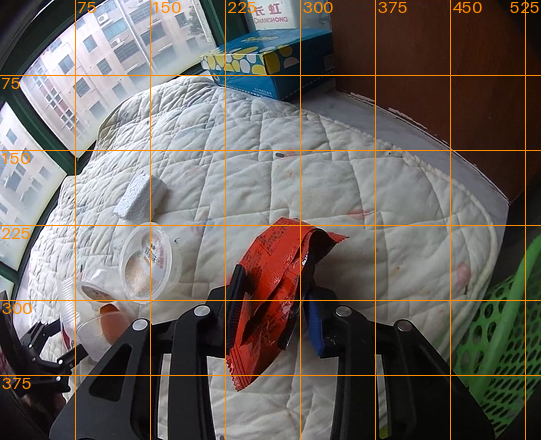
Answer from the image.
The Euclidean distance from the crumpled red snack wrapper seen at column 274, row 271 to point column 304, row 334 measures 2.3 in.
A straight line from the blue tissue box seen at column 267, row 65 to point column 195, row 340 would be 11.0 in long.
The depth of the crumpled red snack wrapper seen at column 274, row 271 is 4.2 in.
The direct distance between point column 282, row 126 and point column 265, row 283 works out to 7.6 in.
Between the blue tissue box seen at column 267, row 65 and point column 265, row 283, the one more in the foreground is point column 265, row 283.
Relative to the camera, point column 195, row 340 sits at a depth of 2.4 in.
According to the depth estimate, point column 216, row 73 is 12.5 in from the camera.
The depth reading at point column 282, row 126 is 9.2 in.
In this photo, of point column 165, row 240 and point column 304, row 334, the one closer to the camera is point column 304, row 334.
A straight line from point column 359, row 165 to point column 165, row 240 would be 7.2 in long.
